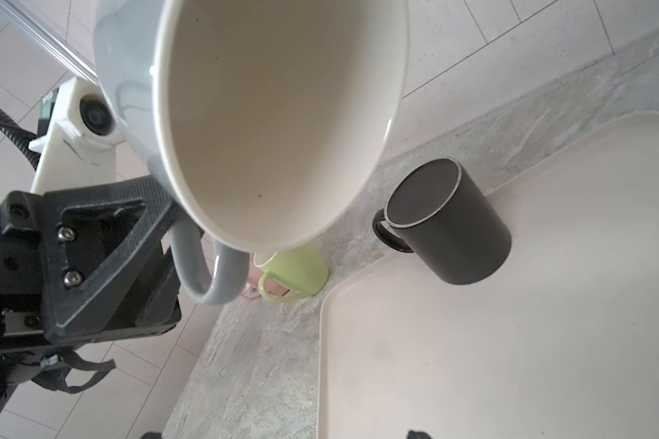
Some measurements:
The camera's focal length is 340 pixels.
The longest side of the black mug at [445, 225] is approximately twelve centimetres.
